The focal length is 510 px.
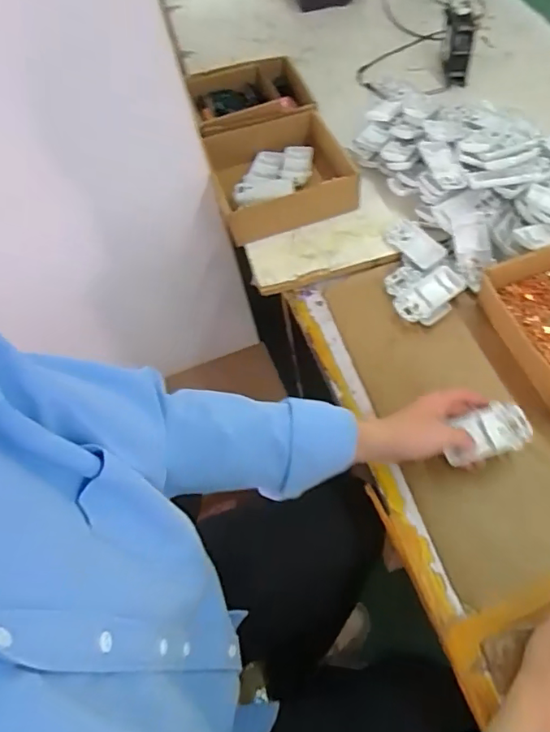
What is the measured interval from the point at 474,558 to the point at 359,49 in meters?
0.933

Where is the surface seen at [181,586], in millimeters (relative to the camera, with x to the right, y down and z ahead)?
(-70, 169, 439)

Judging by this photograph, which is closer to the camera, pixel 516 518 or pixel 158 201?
pixel 516 518

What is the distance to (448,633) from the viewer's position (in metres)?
0.501

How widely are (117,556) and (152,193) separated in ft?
1.654

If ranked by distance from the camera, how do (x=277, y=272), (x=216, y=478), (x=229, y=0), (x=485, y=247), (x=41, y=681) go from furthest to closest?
(x=229, y=0), (x=277, y=272), (x=485, y=247), (x=216, y=478), (x=41, y=681)

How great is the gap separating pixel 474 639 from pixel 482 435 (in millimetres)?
188

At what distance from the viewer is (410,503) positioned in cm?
56.0

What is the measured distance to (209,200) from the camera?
0.771 metres

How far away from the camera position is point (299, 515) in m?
0.648

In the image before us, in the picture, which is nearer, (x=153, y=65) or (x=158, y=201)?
(x=153, y=65)

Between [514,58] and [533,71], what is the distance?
8.3 centimetres

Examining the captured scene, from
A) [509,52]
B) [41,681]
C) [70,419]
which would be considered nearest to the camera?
[41,681]

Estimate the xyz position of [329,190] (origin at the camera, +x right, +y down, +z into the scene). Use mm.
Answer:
(79, -254, 698)

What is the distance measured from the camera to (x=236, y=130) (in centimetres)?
77.5

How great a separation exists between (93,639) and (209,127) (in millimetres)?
689

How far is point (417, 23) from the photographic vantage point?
1021 millimetres

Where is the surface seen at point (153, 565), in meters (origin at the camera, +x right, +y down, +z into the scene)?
(-0.083, 0.139, 0.399)

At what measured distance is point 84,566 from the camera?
334mm

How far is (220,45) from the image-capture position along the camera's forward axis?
3.219 ft

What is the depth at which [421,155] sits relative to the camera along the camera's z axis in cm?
71.2

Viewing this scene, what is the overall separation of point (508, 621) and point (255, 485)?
0.267 meters

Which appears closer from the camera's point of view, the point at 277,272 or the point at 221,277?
the point at 277,272
